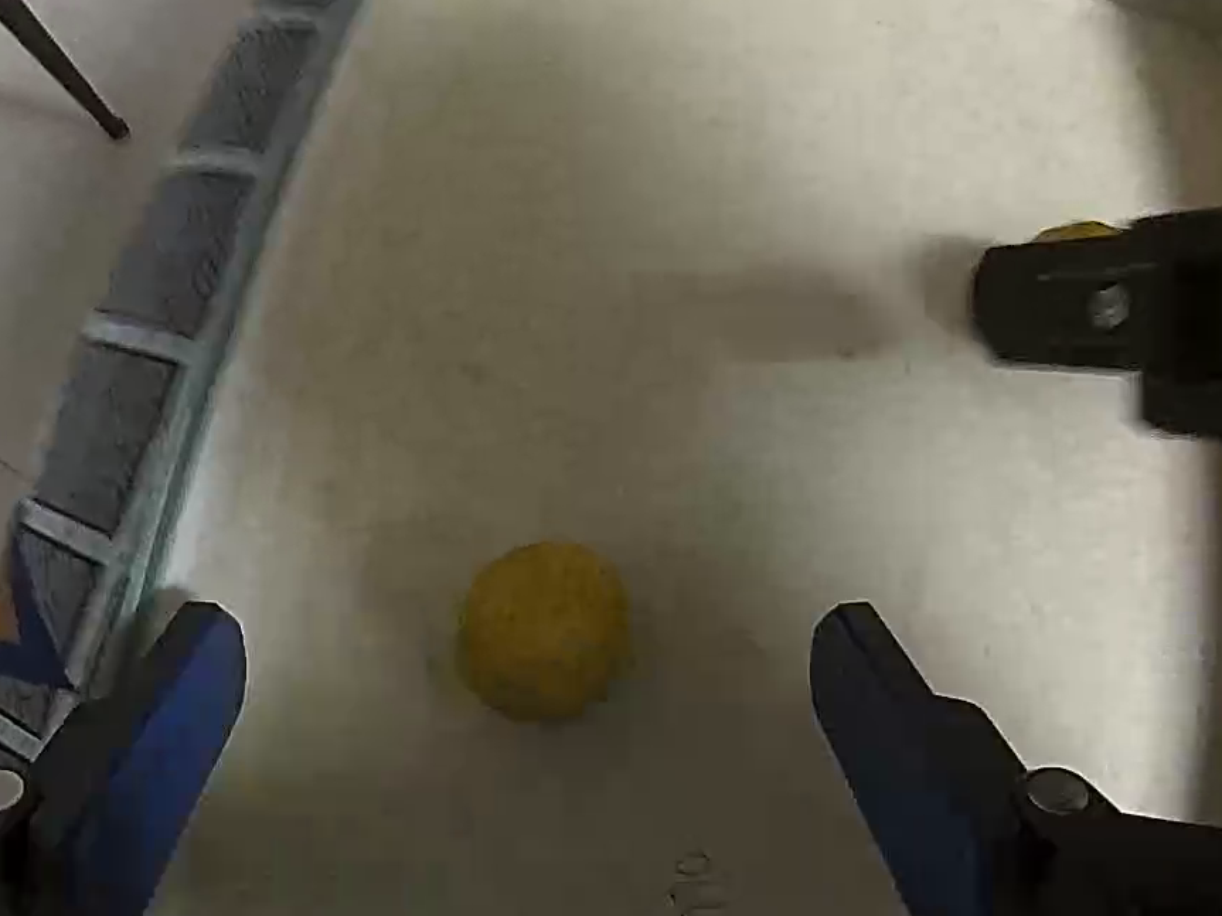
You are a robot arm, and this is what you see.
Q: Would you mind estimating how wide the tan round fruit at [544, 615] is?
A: 23 mm
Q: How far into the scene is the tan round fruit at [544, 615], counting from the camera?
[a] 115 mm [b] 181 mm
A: [a]
